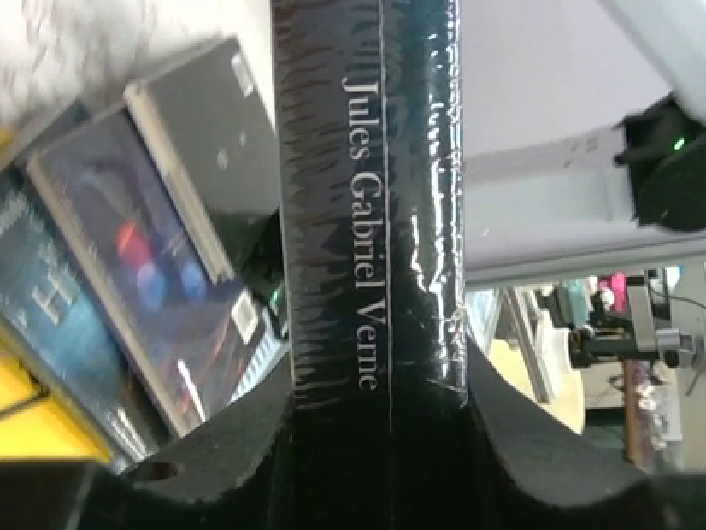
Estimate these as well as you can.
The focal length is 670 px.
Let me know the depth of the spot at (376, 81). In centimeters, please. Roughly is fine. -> 9
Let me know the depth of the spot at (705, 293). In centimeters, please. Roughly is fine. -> 103
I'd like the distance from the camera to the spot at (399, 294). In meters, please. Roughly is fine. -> 0.09
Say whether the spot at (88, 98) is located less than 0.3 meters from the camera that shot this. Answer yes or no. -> No.
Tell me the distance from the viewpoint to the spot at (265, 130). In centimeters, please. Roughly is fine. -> 64
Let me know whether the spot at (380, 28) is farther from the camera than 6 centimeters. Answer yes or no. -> Yes.
